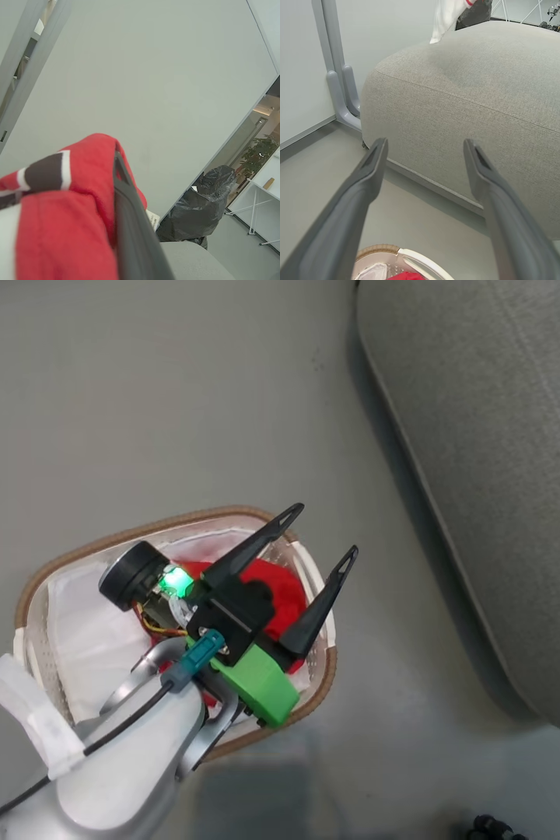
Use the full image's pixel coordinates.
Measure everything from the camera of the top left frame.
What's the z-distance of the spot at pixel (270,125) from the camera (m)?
3.706
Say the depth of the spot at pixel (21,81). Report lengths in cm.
41.4
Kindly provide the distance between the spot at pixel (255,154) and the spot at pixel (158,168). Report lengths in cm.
343.6
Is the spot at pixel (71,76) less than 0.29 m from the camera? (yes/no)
No.
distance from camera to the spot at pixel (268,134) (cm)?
371.0
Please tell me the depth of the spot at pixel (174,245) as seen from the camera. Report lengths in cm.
81.3
